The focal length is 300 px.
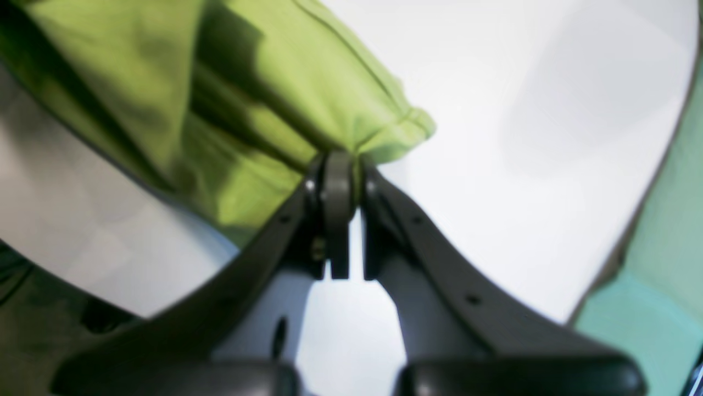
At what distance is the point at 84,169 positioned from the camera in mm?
174

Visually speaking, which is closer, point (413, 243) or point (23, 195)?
point (413, 243)

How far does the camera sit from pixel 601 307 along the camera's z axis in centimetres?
26.8

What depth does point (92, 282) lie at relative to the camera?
17.8cm

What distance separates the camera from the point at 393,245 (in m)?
0.085

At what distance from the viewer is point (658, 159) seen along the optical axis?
0.279 metres

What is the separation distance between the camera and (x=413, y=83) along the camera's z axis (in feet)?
0.716

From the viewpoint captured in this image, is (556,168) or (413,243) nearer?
(413,243)

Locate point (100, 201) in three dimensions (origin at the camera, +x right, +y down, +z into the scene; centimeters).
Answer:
(-14.9, 0.2, 17.6)

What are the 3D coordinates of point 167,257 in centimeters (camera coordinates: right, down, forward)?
(-11.5, 3.6, 18.7)

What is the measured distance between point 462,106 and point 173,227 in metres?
0.218

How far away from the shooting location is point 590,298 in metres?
0.267

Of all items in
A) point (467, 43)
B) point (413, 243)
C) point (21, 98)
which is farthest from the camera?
point (467, 43)

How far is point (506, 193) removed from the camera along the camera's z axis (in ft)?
0.795

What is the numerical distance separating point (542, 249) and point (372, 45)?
0.214m

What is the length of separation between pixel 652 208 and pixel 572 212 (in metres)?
0.090

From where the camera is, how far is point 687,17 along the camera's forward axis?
276 mm

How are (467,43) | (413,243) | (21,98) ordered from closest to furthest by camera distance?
(413,243) < (21,98) < (467,43)

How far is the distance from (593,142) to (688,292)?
0.179 m

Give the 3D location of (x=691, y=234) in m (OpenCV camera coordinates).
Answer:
(0.320, 0.034, 0.278)

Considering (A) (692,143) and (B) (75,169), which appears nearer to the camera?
(B) (75,169)

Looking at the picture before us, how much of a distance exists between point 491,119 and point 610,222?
0.154 metres
